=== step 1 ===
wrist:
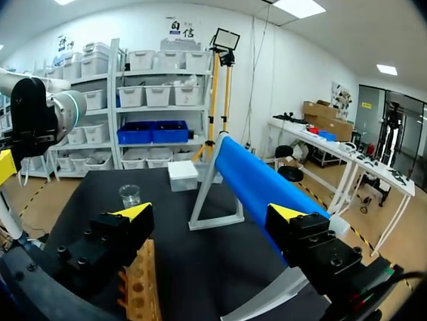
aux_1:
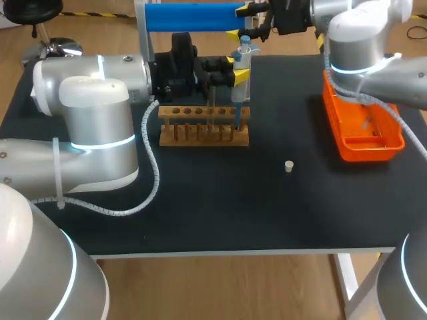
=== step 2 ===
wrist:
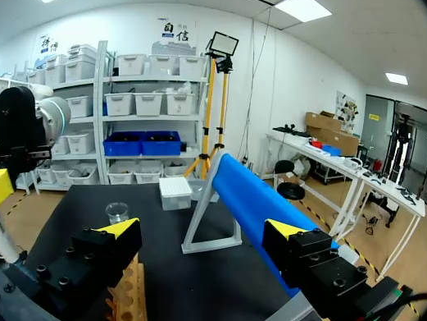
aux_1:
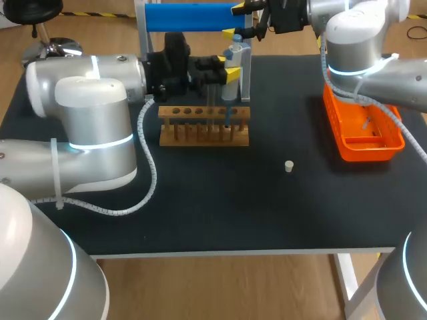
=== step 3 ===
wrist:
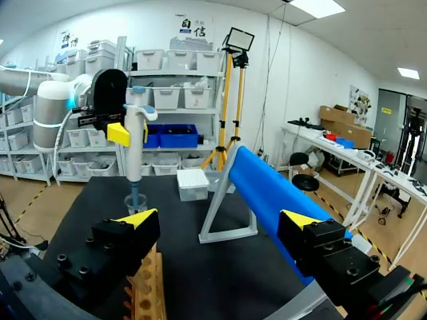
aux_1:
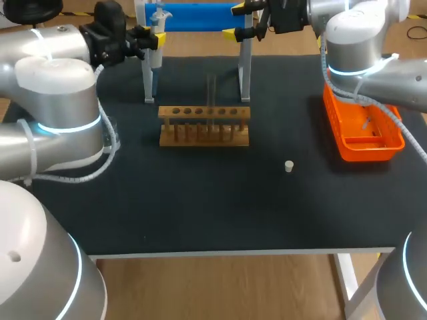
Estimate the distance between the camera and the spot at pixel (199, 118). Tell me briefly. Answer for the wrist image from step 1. Approximately 237 centimetres.
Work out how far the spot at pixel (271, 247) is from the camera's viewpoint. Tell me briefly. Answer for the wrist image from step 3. I'd say 39 centimetres.
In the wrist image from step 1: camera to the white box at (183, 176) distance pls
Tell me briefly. It's roughly 57 centimetres from the lens.
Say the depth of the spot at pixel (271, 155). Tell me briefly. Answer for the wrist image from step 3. Around 285 centimetres.
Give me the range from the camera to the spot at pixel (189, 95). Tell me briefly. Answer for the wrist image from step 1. The camera is 163 centimetres from the spot at pixel (189, 95).
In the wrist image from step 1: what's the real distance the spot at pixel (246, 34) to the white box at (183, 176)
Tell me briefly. Estimated: 261 centimetres.
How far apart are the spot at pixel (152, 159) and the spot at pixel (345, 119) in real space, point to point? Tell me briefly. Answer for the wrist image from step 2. 450 centimetres
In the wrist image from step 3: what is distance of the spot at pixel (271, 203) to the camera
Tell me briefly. That's 20 centimetres.
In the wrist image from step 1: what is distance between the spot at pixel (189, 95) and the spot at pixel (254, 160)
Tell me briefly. That's roughly 161 centimetres.
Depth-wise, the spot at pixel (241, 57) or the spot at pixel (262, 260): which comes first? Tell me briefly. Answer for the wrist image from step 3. The spot at pixel (262, 260), I think.
